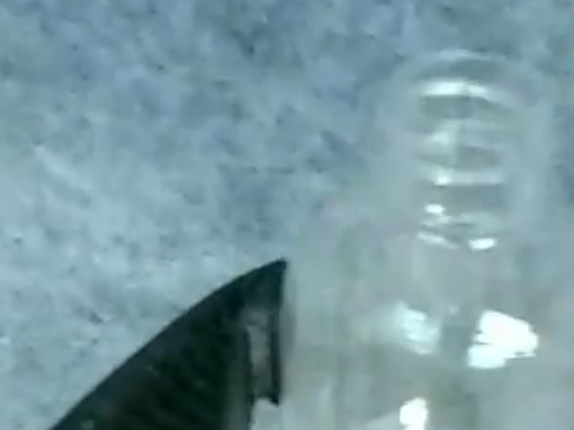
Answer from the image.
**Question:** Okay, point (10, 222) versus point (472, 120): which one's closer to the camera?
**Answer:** point (472, 120)

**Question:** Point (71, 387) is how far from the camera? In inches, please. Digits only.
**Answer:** 6.1

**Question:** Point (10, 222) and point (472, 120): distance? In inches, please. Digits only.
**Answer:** 2.8

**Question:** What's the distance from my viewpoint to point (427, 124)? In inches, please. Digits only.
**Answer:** 4.3

